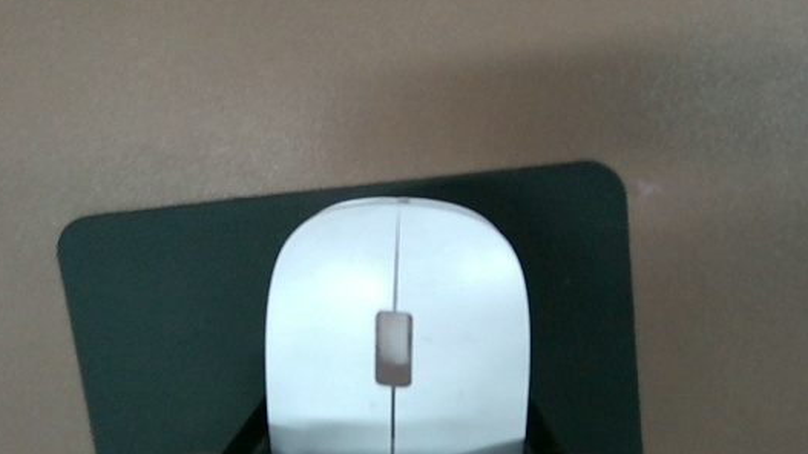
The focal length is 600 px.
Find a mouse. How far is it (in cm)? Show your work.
Pixel: (399, 325)
Opposite edges: (267, 388), (528, 388)
Apparent size = 528 - 267 = 261 px
True size ≈ 5.4 cm
Depth = focal length * true size / apparent size = 600 * 5.4 / 261 = 12.4 cm
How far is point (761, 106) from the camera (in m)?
0.163
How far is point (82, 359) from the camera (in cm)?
17.5
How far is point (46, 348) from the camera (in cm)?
17.6
